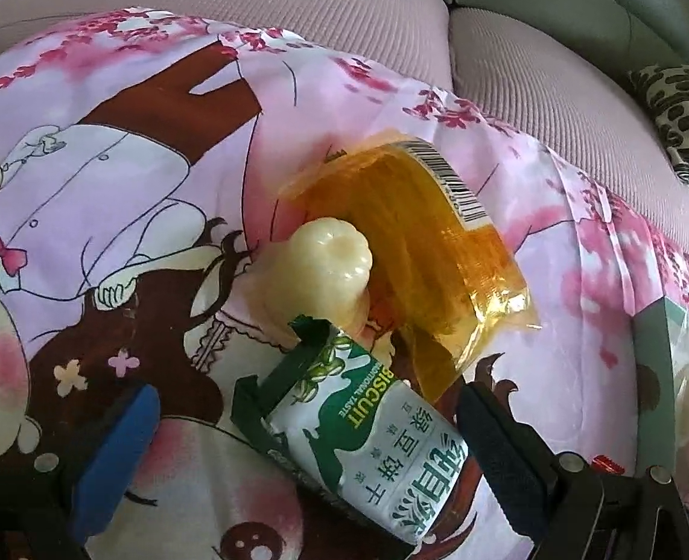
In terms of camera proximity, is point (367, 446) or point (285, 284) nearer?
point (367, 446)

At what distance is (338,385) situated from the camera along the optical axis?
0.102 metres

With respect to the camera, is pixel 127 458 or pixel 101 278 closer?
pixel 127 458

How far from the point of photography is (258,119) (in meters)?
0.170

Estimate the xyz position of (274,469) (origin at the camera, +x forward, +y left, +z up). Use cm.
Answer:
(10.7, 2.1, -6.1)

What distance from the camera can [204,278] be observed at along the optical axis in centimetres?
13.0

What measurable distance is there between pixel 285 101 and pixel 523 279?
0.149 metres

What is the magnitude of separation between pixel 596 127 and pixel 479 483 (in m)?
0.424

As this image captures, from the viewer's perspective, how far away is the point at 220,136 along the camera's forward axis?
6.17 inches

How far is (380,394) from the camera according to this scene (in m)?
0.105

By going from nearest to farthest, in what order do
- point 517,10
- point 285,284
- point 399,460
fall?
point 399,460
point 285,284
point 517,10

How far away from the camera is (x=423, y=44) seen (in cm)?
35.8

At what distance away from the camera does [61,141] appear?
13.1cm

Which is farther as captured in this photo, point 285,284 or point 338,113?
point 338,113

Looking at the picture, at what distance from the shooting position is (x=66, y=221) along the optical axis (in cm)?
11.6

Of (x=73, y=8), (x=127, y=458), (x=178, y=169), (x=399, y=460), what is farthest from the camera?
(x=73, y=8)

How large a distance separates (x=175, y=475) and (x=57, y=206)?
114mm

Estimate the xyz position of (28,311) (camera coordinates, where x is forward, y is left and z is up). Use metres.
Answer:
(0.099, 0.115, -0.011)

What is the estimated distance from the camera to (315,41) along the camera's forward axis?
0.902 ft

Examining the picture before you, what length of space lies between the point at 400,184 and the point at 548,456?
3.78 inches

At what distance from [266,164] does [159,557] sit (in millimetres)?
161

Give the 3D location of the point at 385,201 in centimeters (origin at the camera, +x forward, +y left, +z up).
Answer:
(12.5, -1.4, 2.7)

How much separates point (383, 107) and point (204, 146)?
0.119 m
